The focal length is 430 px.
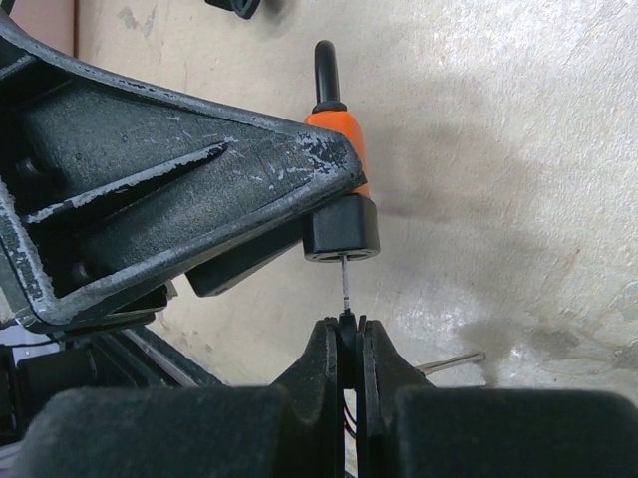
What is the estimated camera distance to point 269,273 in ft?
0.858

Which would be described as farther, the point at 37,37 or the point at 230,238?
the point at 37,37

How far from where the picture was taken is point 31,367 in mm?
404

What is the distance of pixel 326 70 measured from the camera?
0.133 m

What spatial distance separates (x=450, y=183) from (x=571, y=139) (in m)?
0.048

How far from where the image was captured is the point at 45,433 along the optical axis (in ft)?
0.110

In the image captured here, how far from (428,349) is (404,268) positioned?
0.037m

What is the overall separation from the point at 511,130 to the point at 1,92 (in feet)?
0.509

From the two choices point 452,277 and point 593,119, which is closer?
point 593,119

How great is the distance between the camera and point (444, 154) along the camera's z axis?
0.173m

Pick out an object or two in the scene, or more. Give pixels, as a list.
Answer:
- key (345, 284)

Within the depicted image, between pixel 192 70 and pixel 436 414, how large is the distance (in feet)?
1.052

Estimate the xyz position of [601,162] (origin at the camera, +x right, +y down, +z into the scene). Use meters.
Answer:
(0.092, -0.025, 0.132)

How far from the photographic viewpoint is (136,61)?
37.1cm

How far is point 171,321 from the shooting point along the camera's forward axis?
0.356m

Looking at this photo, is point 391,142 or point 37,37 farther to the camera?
point 37,37

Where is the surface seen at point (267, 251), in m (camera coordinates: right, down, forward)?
(-0.019, 0.005, 0.163)

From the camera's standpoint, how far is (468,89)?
16.4 cm
